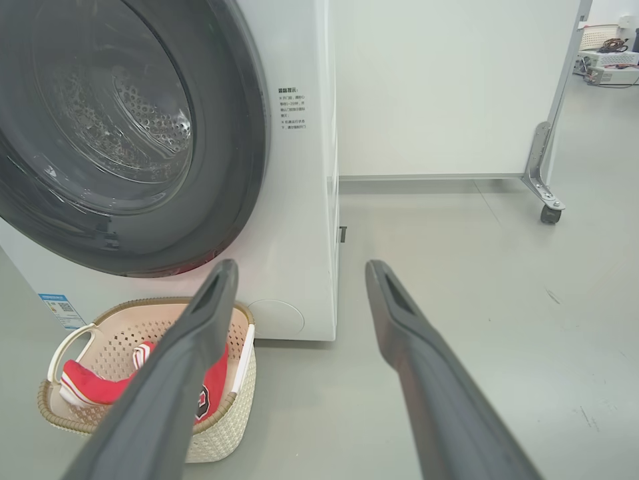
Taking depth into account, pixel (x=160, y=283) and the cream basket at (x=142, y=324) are 0.091m apart.
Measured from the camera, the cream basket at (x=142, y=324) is 0.537m away.
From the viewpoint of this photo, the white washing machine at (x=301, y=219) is 0.429m away.
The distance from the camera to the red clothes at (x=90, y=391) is 0.386m.
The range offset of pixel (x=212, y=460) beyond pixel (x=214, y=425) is 0.062m.
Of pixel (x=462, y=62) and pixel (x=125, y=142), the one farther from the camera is pixel (x=462, y=62).
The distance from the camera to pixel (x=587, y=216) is 0.911m.
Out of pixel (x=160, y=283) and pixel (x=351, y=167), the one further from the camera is pixel (x=351, y=167).
